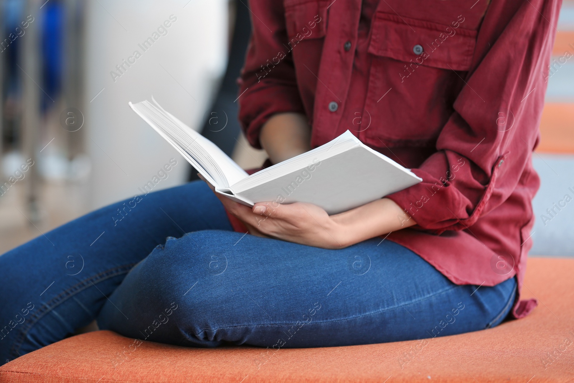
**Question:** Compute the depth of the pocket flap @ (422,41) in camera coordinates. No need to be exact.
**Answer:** Approximately 0.78m.

